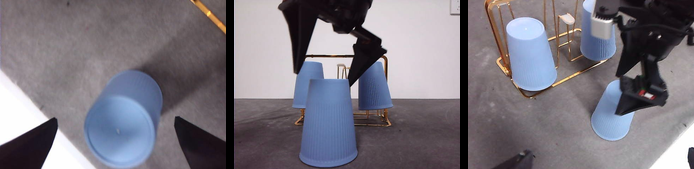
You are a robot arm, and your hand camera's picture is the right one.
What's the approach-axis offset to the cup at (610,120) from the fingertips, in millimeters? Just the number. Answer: 239
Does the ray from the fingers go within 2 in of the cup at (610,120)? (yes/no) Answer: No
